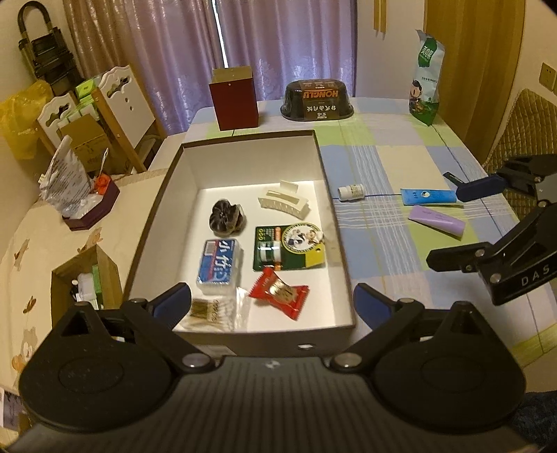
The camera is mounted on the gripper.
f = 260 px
[request] Estimate the distance between the camera and the checked tabletop at (393, 164). (in cm) Just the number.
[reply] 53.3
[request] Which object has the greater depth, the brown box at (334, 227) or the blue tube at (428, 197)?
[reply] blue tube
[request] Now determine: point (85, 100) or the purple tube at (436, 225), which is farther from the camera?
[reply] point (85, 100)
[request] Work out how far the red sachet at (279, 292) is from the camera's viewpoint. (in cm) Just the number.
[reply] 33.4
[request] Of the small white bottle at (351, 192) and the blue case at (218, 264), which lies nearer to the camera?
[reply] blue case
[request] Depth reading at the green card at (289, 248), in cm? Just the number.
[reply] 41.3
[request] Depth-wise, the dark scrunchie at (225, 220) or point (298, 402): which comes first?
[reply] point (298, 402)
